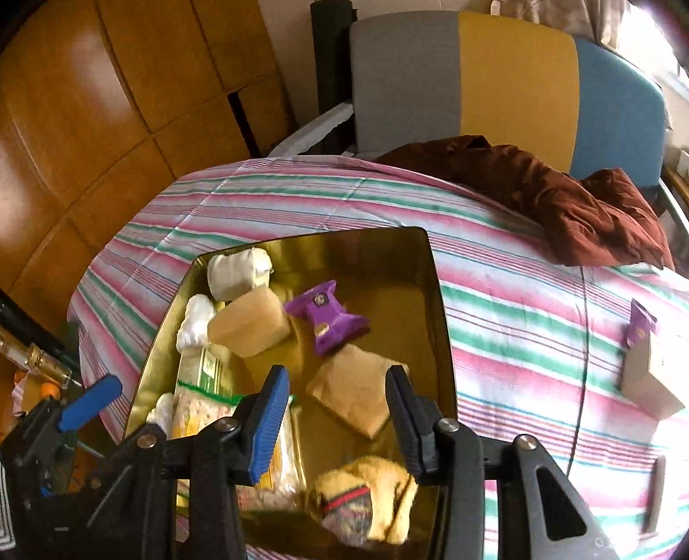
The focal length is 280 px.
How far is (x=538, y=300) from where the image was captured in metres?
0.24

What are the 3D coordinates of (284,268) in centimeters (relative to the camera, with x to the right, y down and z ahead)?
(-7.2, -1.4, 32.5)

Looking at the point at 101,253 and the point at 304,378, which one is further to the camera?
the point at 101,253

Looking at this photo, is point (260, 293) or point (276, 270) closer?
point (260, 293)

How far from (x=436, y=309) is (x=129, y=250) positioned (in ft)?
2.09

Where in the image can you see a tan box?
[652,375]

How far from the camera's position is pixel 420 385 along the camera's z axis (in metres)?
0.21

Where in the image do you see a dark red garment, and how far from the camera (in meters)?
(545, 196), 0.271 meters

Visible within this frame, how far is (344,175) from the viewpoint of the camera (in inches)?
18.12

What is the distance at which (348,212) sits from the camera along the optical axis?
0.39m

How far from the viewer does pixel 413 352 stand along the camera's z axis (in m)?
0.24

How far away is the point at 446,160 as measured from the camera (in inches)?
18.82

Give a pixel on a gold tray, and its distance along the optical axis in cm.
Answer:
(437, 299), 21.3 cm

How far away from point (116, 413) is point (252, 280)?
0.27m

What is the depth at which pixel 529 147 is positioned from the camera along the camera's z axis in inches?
24.84

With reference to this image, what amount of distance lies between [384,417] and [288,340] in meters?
0.13

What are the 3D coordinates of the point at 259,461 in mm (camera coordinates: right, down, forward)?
(-25, 54, 66)

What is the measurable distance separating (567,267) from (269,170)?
0.56 m

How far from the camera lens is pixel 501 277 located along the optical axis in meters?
0.27

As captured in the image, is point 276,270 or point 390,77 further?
point 390,77

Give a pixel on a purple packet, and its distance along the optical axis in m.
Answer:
[327,317], 0.245 m
